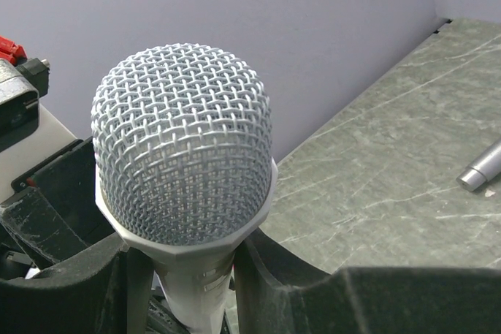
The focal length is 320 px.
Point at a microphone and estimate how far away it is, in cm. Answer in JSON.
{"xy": [186, 171], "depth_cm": 6.8}
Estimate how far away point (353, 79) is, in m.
0.705
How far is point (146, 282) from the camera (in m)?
0.112
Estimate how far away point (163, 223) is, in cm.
7.6
